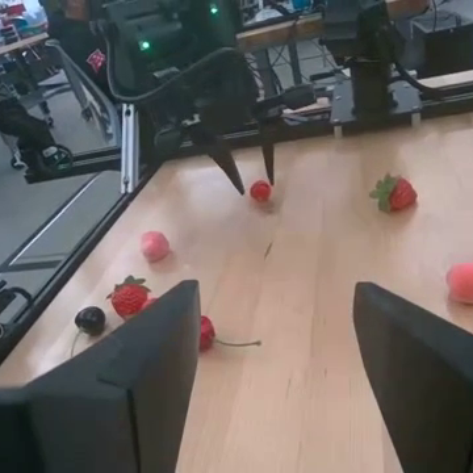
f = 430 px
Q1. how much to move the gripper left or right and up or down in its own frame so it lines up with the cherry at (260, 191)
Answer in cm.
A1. The gripper should go 1.3cm right and 7.5cm down.

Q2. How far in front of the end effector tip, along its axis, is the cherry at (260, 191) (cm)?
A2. About 41.0cm, forward only.

